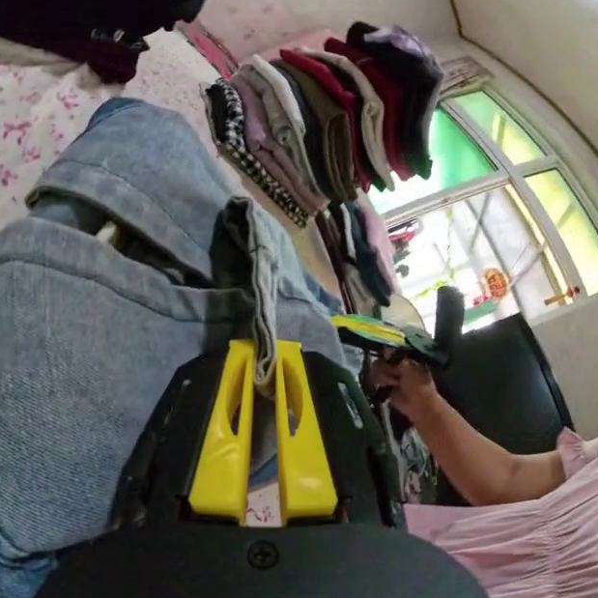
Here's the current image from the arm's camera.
Need the closer of the point at (189, 482) and the point at (462, 270) to the camera. Answer: It's the point at (189, 482).
Is the point at (471, 213) nearer than 100 inches to the camera or not? Answer: No
Depth reading at the point at (194, 246) (inches)? Answer: It's roughly 7.5 inches from the lens.
closest to cam between the point at (499, 332) and the point at (305, 217)? Answer: It looks like the point at (305, 217) is nearer.
Please report the distance between the lens and the point at (487, 226). Report lengths in inches. Answer: 142.9 inches or so.
